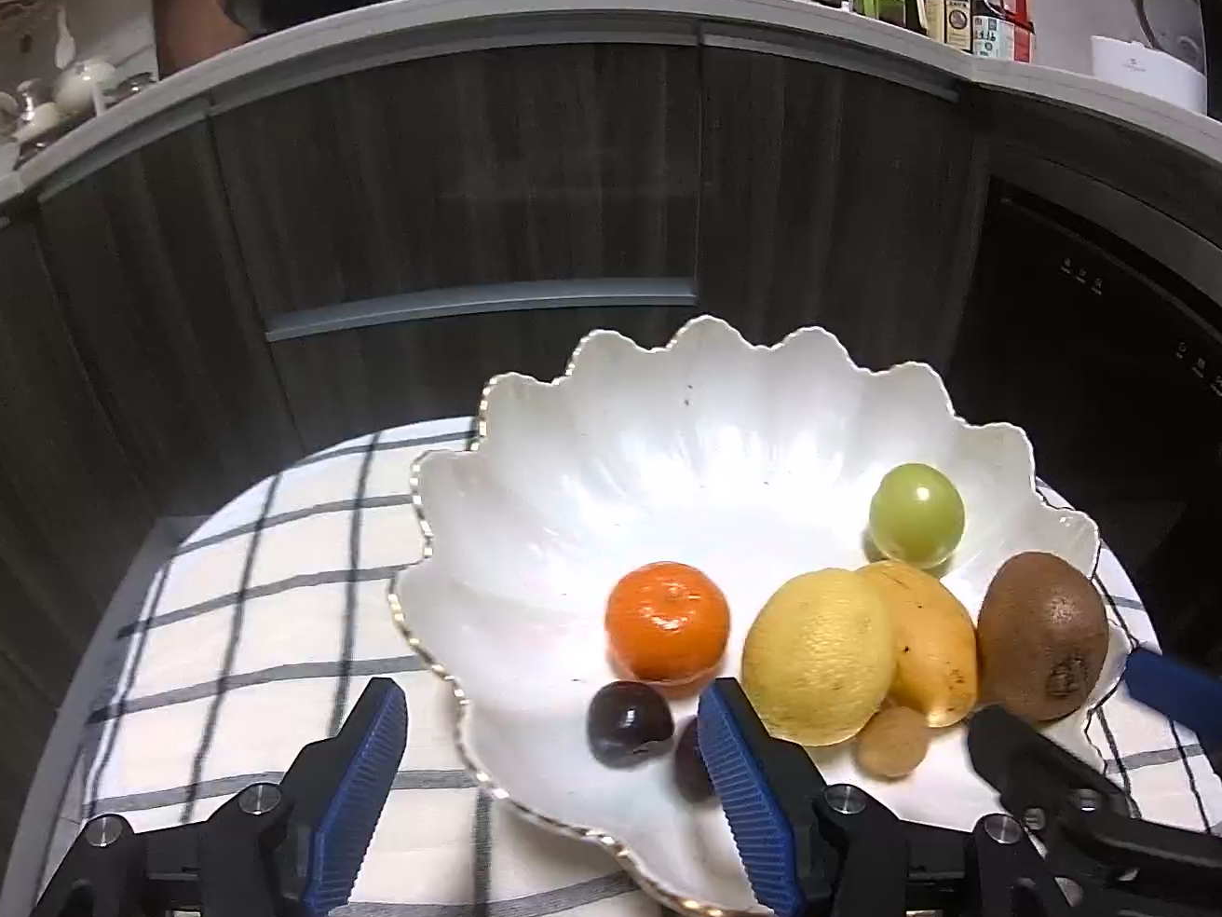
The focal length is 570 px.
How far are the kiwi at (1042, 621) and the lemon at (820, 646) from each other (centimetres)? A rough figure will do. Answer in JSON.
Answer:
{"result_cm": 8}
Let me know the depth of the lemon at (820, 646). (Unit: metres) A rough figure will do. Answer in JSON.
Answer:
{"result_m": 0.16}
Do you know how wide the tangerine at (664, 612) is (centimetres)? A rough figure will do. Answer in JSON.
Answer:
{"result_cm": 4}
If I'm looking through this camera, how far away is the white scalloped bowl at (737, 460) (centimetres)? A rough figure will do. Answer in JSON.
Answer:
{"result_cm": 29}
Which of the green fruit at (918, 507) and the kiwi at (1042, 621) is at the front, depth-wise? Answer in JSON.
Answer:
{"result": "kiwi"}
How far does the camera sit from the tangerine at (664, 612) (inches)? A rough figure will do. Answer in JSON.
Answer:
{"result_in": 7}
